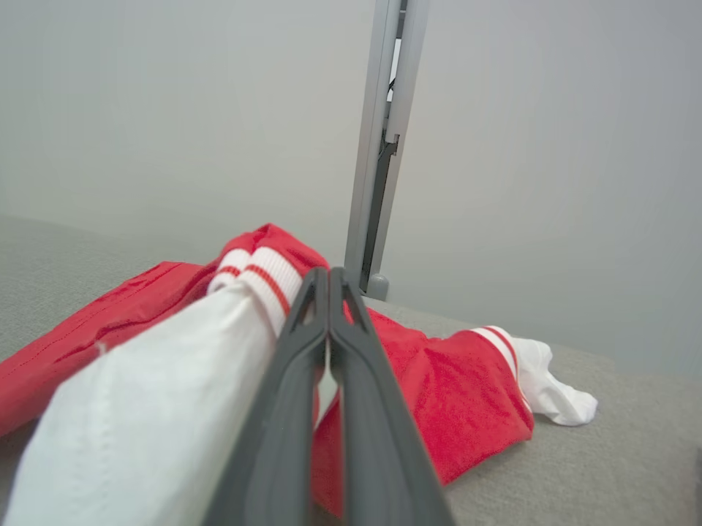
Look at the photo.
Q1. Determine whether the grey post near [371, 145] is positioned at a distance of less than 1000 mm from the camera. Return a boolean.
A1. true

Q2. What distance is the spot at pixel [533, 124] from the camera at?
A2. approx. 548 mm

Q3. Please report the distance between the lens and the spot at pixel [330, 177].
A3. approx. 651 mm

